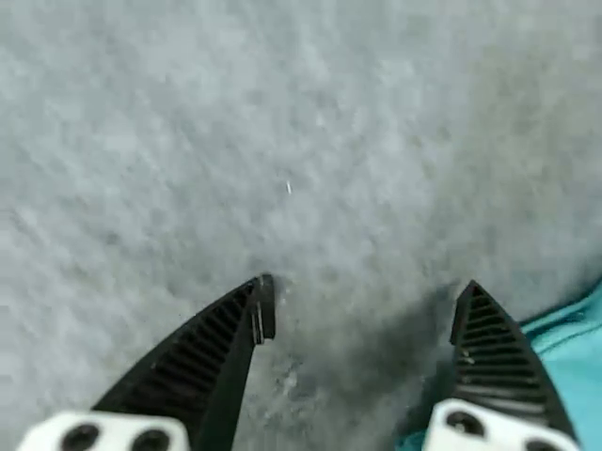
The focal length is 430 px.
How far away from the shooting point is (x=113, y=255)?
0.11 metres

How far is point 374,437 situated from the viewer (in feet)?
0.47

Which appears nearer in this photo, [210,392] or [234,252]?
[210,392]

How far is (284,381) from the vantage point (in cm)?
13.2

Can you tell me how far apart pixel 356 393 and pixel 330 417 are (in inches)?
0.50

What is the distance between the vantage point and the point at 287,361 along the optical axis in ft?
0.42

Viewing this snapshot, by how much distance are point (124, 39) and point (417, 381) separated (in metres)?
0.13

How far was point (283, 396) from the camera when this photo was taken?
0.13 metres

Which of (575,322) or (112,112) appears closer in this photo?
(112,112)

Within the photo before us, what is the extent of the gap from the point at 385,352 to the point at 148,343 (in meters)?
0.07

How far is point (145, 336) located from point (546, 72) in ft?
0.41

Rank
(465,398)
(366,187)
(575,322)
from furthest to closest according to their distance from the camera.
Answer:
(575,322)
(366,187)
(465,398)

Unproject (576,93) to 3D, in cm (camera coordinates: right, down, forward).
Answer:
(7.0, -3.1, 10.5)

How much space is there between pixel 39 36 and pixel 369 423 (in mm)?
142

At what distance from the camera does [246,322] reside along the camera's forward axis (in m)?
0.11

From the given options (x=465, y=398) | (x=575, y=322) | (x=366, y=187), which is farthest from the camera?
(x=575, y=322)

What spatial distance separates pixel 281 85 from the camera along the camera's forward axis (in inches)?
3.92

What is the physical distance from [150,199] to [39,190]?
26mm

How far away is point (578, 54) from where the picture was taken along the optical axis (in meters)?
0.10

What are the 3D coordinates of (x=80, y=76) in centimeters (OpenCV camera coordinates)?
(-4.6, -3.2, 9.6)

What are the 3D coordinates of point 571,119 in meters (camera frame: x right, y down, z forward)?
(0.071, -0.025, 0.108)

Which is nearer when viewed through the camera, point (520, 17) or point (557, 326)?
point (520, 17)

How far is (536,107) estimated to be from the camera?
4.16 inches
